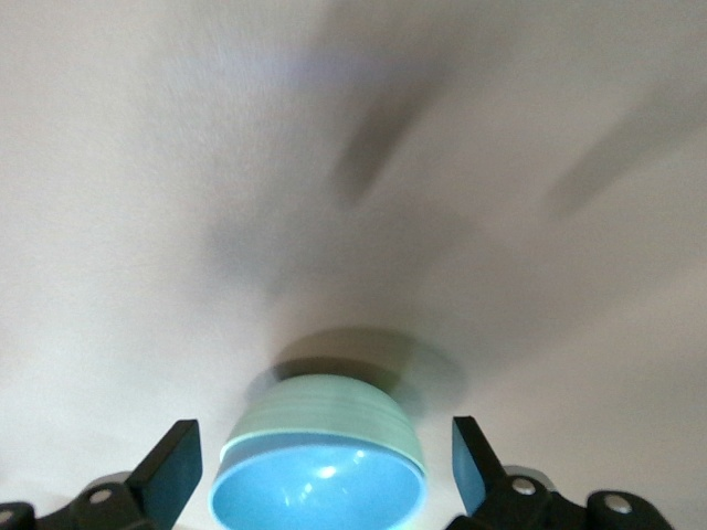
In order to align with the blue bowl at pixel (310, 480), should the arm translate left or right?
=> To grasp the blue bowl at pixel (310, 480), the jaws have to slide left.
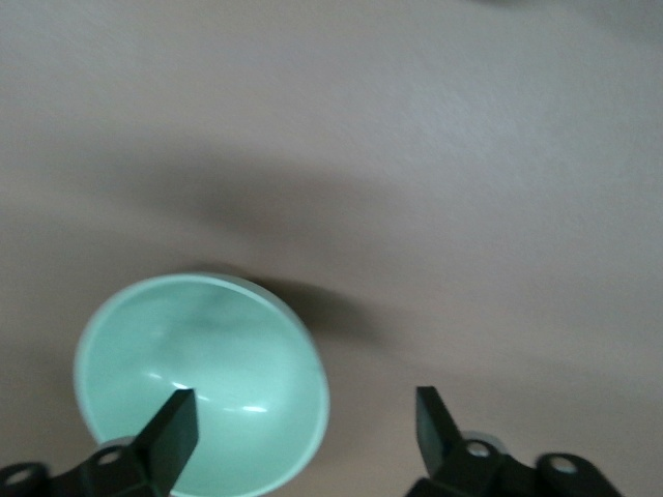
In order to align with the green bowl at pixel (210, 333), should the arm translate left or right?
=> To grasp the green bowl at pixel (210, 333), the jaws have to slide left.
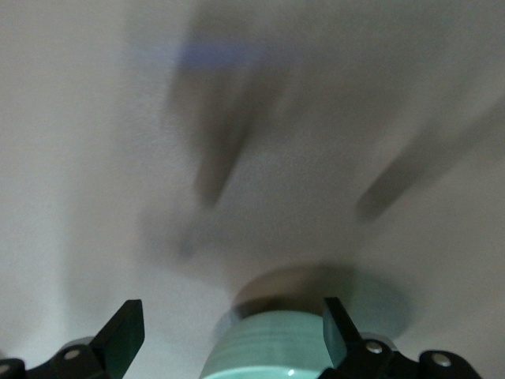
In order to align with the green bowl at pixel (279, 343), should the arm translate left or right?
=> To grasp the green bowl at pixel (279, 343), the jaws have to slide right.
